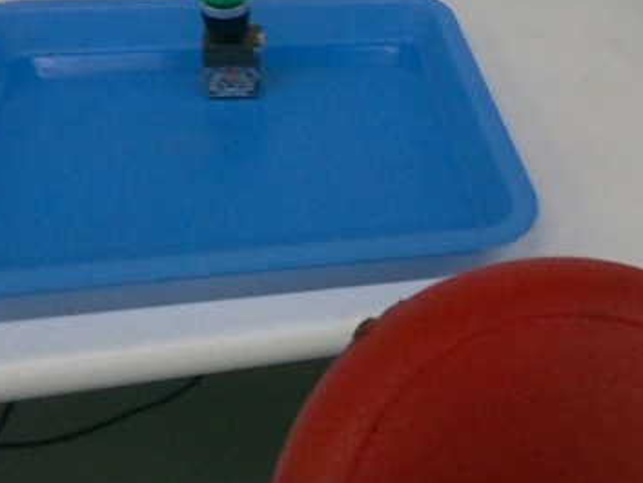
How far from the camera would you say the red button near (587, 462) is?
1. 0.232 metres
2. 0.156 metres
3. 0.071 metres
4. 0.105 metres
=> 3.
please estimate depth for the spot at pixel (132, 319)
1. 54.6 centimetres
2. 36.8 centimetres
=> 2.
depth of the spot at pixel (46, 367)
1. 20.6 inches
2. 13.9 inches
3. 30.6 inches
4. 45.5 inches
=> 2.
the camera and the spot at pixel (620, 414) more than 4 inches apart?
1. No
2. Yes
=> 1.
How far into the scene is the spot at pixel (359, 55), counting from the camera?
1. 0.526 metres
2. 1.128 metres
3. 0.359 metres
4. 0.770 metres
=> 1.
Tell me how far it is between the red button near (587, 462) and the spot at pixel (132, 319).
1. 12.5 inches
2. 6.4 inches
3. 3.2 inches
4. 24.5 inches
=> 1.
